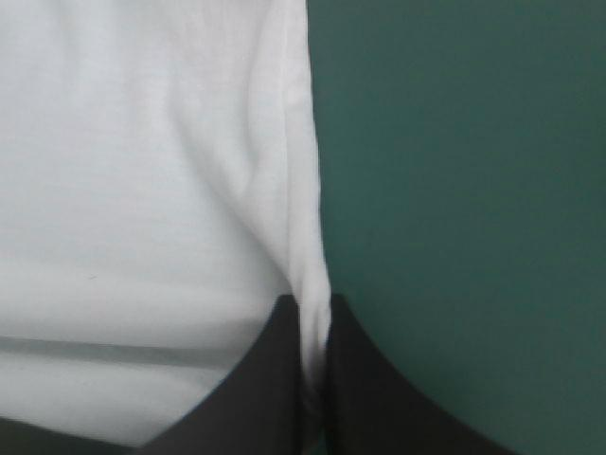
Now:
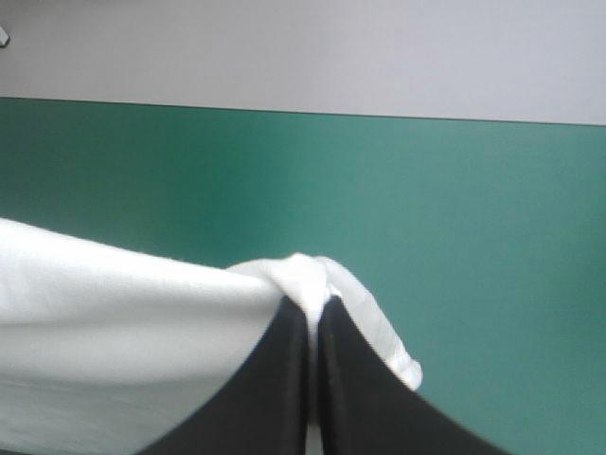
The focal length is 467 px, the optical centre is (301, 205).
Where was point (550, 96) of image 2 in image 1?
out of view
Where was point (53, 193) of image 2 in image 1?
out of view
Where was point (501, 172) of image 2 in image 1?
out of view
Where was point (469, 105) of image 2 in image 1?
out of view
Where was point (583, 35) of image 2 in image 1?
out of view
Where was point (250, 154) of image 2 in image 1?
out of view
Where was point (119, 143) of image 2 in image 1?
out of view
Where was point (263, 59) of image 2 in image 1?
out of view
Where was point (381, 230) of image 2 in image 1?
out of view
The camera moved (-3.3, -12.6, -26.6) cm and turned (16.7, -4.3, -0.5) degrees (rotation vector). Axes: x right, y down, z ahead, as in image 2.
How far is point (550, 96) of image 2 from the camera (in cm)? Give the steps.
In image 1: out of view, so can't triangulate
Depth ≈ 59.6 cm
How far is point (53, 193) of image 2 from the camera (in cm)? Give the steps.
In image 1: out of view, so can't triangulate
Depth ≈ 60.1 cm
